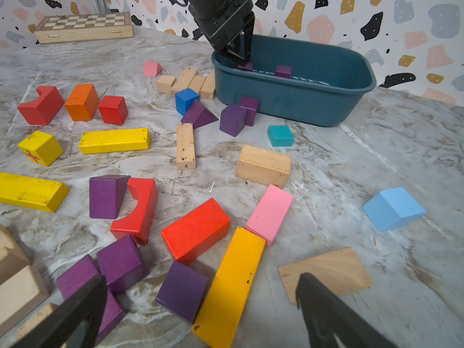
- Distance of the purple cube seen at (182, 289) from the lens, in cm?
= 14.7
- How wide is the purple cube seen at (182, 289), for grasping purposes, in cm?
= 3.1
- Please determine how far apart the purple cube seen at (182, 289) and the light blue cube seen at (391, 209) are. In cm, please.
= 21.1
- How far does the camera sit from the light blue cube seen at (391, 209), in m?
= 0.192
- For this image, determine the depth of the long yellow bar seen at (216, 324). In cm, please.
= 14.5
